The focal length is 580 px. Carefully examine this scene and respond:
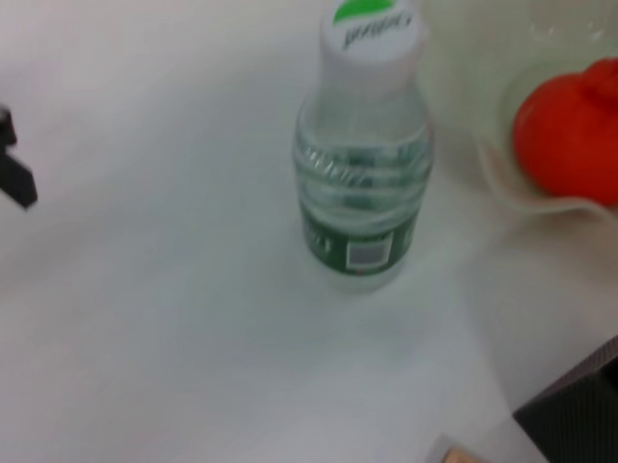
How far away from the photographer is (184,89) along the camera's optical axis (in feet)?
1.311

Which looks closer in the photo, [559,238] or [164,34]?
[559,238]

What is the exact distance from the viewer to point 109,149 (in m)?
0.381

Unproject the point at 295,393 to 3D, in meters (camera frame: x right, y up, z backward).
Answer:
(-0.010, -0.085, -0.310)

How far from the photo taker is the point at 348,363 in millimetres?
315

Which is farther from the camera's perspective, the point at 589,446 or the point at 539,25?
the point at 539,25

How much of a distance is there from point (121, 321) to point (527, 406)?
0.716 ft

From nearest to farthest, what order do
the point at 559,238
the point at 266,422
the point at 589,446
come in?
1. the point at 589,446
2. the point at 266,422
3. the point at 559,238

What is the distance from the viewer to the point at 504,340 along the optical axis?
0.317 meters

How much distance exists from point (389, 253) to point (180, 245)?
0.133m

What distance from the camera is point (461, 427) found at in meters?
0.299

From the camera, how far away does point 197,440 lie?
30.1cm

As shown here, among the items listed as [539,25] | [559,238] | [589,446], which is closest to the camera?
[589,446]

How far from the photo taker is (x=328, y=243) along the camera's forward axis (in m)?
0.276

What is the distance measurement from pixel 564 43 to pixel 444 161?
4.78 inches

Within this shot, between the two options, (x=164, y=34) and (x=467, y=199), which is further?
(x=164, y=34)

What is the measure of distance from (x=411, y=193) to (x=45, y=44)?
1.033ft

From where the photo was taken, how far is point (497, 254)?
339mm

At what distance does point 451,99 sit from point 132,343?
0.759 feet

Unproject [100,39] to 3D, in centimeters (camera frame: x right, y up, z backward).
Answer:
(-15.3, 13.9, -42.2)

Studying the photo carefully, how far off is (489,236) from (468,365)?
78mm

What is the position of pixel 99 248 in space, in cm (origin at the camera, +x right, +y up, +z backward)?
(-12.8, -0.9, -35.0)

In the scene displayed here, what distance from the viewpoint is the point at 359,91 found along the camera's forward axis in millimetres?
190
